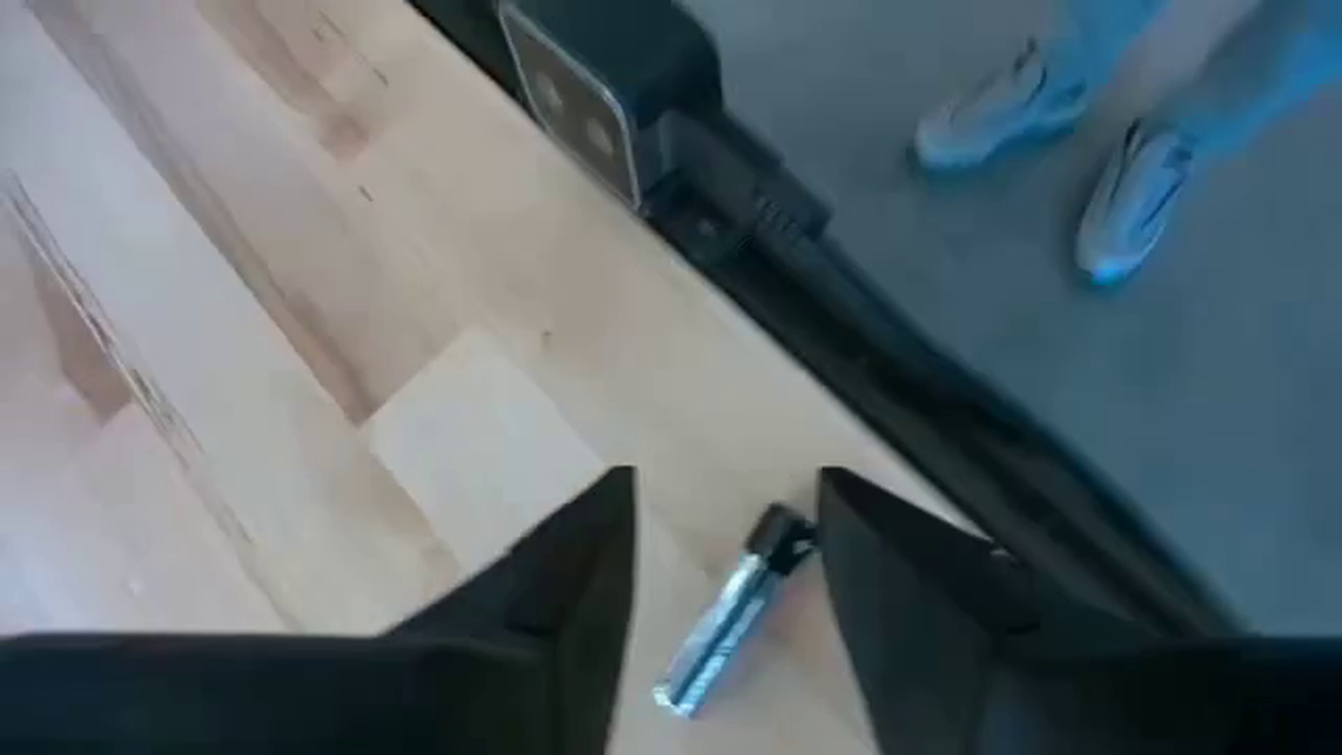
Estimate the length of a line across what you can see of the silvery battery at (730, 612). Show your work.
Physical size ≈ 5.3 cm
Opposite edges: (664, 706), (800, 514)
Size in the image = √((800 − 664)² + (706 − 514)²) = 235 px
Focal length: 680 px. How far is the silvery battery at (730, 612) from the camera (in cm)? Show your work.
Depth = focal length × physical size ÷ size in the image = 680 × 5.3 ÷ 235 = 15.3 cm
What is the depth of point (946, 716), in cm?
6.8
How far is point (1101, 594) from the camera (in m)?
0.150
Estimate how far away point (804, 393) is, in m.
0.170
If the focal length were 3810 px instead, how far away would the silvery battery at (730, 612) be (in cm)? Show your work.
Depth = focal length × physical size ÷ size in the image = 3810 × 5.3 ÷ 235 = 85.9 cm
